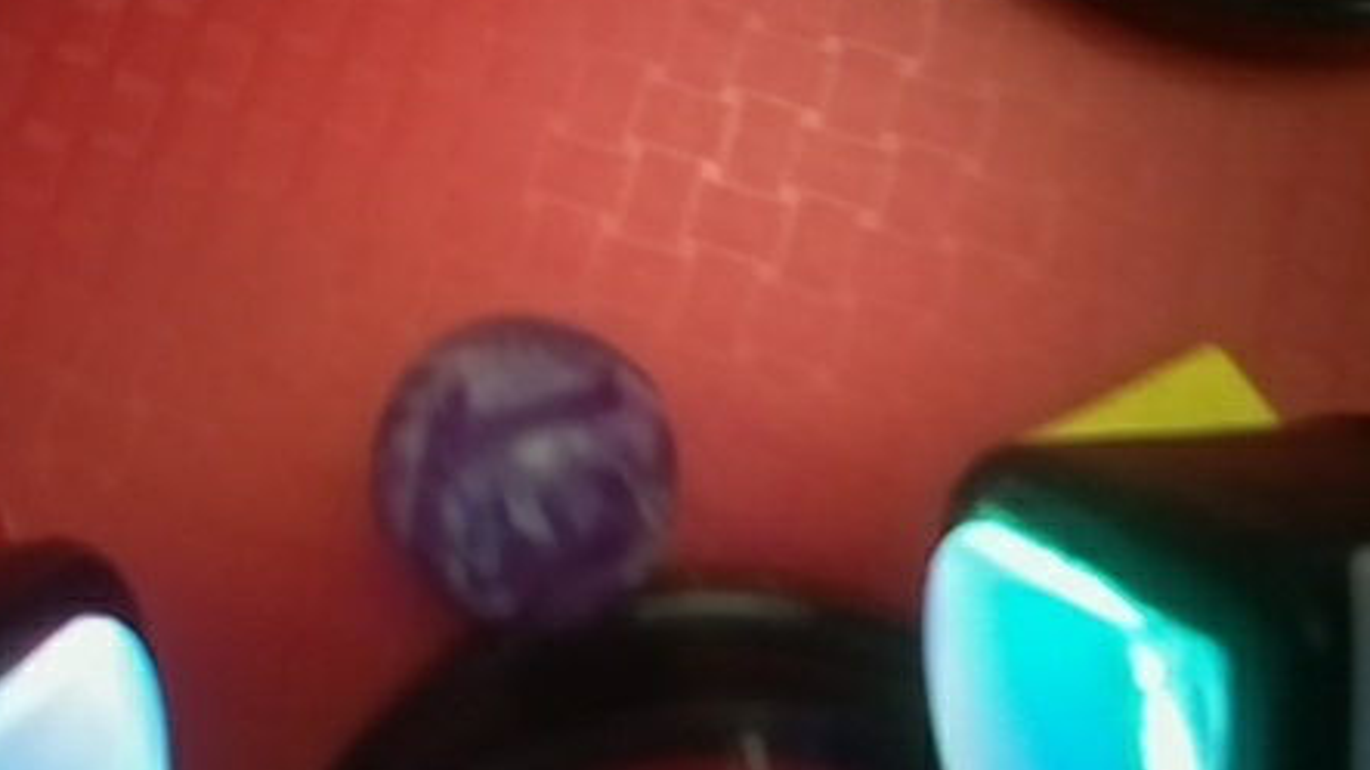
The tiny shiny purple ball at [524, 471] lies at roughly 3.4 inches from the camera.
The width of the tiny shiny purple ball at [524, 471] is 1.0 inches.
